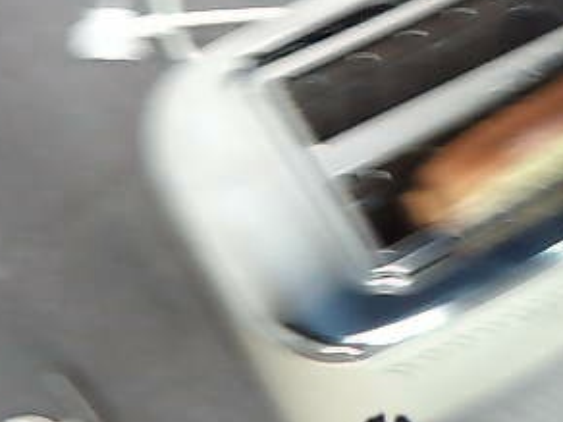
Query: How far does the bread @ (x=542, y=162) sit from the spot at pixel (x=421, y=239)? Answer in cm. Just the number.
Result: 5.2
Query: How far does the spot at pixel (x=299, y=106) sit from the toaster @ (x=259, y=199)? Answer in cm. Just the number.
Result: 7.0
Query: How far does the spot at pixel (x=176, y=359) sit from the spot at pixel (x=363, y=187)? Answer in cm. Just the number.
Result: 21.4
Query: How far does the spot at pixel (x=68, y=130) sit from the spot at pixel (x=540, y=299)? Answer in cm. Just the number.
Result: 35.0
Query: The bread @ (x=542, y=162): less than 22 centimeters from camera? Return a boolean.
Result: false
